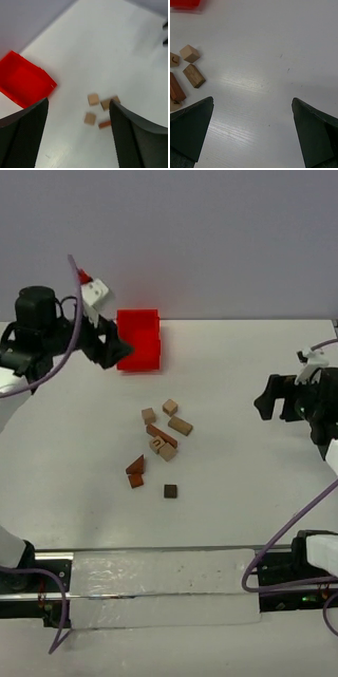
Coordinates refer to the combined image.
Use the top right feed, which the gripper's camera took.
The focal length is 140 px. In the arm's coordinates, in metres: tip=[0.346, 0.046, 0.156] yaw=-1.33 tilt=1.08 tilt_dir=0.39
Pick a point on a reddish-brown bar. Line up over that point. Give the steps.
Reddish-brown bar: pixel (172, 85)
Going straight down, the gripper lands at: (273, 104)
Gap right in the image ≈ -0.242 m
Gap up in the image ≈ 0.046 m
Image right, in the arm's axes = (cos(yaw), sin(yaw)) = (cos(-1.33), sin(-1.33)) = (0.238, -0.971)
Image up, in the arm's axes = (-sin(yaw), cos(yaw)) = (0.971, 0.238)
Move = gap right × image right + gap up × image up = -0.242 × (0.238, -0.971) + 0.046 × (0.971, 0.238) = (-0.013, 0.246) m
New position = tip + move = (0.346, 0.046) + (-0.013, 0.246) = (0.333, 0.292) m
Distance to move = √((-0.013)² + 0.246²) = 0.246 m
Lined up already (within 0.02 m)? 0.246 ≥ 0.02, so no
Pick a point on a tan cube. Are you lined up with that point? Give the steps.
Tan cube: pixel (189, 53)
Going straight down, the gripper lands at: (273, 104)
Gap right in the image ≈ -0.195 m
Gap up in the image ≈ 0.120 m
Image right, in the arm's axes = (cos(yaw), sin(yaw)) = (cos(-1.33), sin(-1.33)) = (0.238, -0.971)
Image up, in the arm's axes = (-sin(yaw), cos(yaw)) = (0.971, 0.238)
Move = gap right × image right + gap up × image up = -0.195 × (0.238, -0.971) + 0.120 × (0.971, 0.238) = (0.070, 0.218) m
New position = tip + move = (0.346, 0.046) + (0.070, 0.218) = (0.416, 0.264) m
Distance to move = √(0.070² + 0.218²) = 0.229 m
Lined up (within 0.02 m)? 0.229 ≥ 0.02, so no
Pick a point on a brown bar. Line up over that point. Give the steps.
Brown bar: pixel (193, 75)
Going straight down, the gripper lands at: (273, 104)
Gap right in the image ≈ -0.190 m
Gap up in the image ≈ 0.070 m
Image right, in the arm's axes = (cos(yaw), sin(yaw)) = (cos(-1.33), sin(-1.33)) = (0.238, -0.971)
Image up, in the arm's axes = (-sin(yaw), cos(yaw)) = (0.971, 0.238)
Move = gap right × image right + gap up × image up = -0.190 × (0.238, -0.971) + 0.070 × (0.971, 0.238) = (0.023, 0.201) m
New position = tip + move = (0.346, 0.046) + (0.023, 0.201) = (0.369, 0.247) m
Distance to move = √(0.023² + 0.201²) = 0.202 m
Lined up already (within 0.02 m)? 0.202 ≥ 0.02, so no
